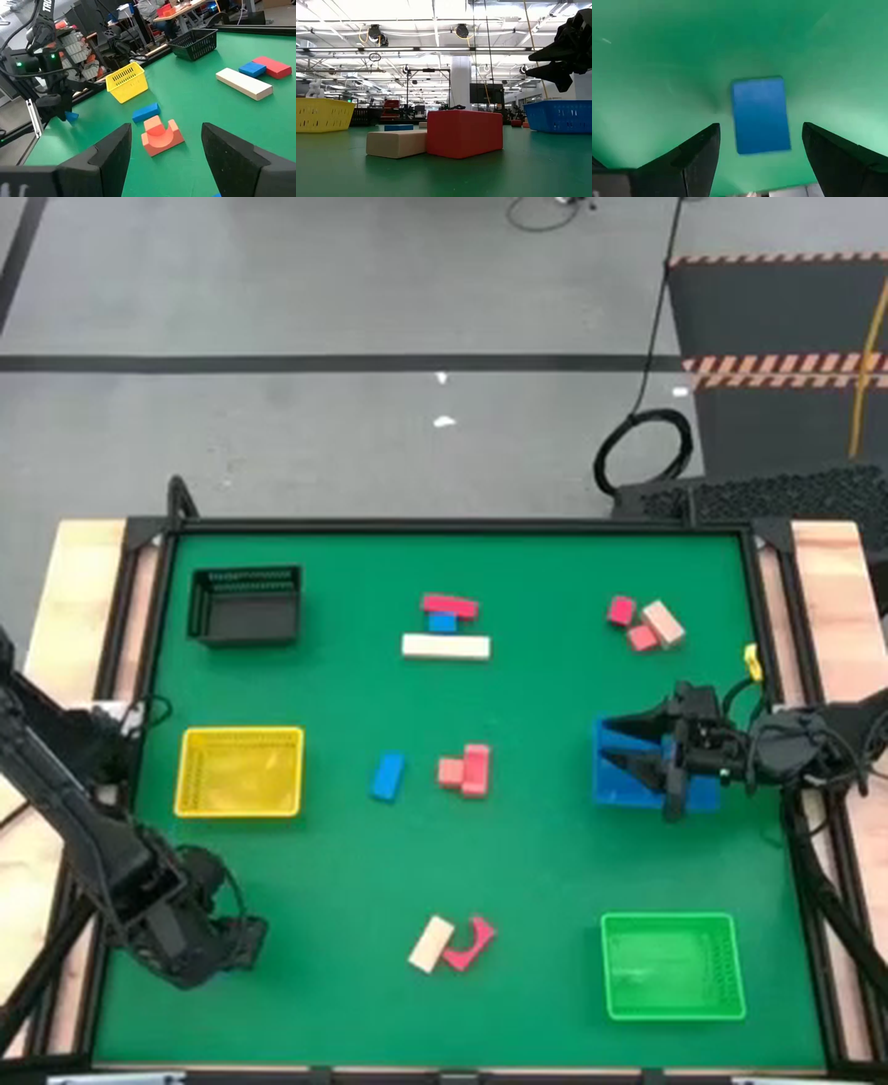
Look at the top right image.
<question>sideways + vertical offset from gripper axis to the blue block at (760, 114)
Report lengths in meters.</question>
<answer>left 0.001m, then up 0.016m</answer>
